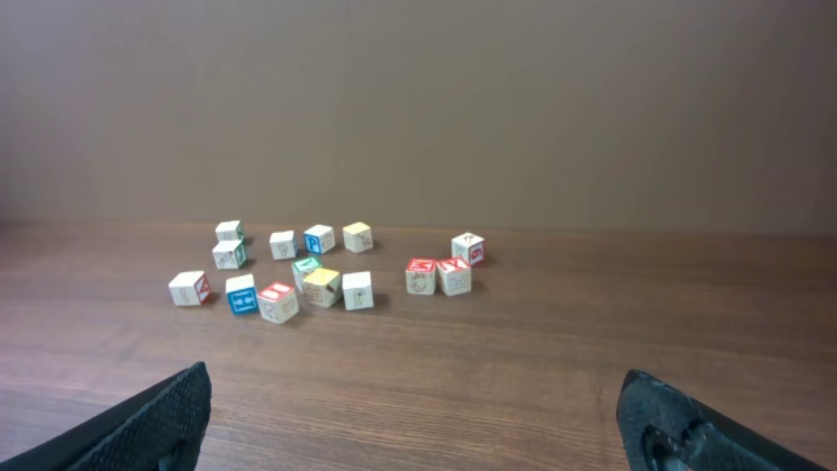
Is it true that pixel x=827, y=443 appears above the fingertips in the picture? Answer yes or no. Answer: no
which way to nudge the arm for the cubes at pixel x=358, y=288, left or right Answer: left
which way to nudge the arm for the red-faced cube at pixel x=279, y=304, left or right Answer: left
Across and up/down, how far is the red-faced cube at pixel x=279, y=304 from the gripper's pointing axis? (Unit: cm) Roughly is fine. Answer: left by 14 cm, down by 18 cm
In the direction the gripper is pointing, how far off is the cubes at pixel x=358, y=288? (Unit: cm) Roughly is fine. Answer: 31 cm
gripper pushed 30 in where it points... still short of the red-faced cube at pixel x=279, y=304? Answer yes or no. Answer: no
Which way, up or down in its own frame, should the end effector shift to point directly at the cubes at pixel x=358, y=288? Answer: down
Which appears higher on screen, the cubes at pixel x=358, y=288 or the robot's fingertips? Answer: the cubes at pixel x=358, y=288
